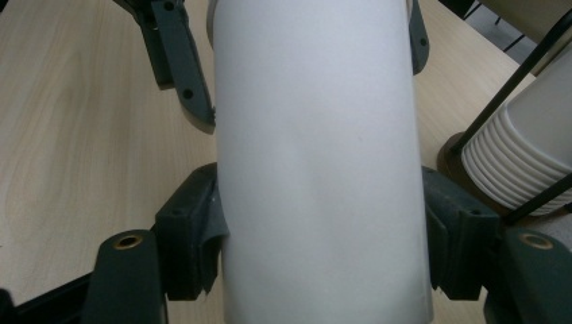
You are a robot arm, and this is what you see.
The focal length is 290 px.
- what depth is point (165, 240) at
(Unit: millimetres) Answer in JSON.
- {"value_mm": 64}
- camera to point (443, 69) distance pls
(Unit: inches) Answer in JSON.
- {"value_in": 13.8}
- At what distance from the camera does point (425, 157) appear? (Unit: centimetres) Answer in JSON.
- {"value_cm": 24.5}
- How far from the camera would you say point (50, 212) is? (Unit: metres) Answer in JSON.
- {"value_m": 0.160}
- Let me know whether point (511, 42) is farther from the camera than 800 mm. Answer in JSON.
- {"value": true}
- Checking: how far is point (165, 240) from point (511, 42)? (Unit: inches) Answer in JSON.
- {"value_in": 107.6}
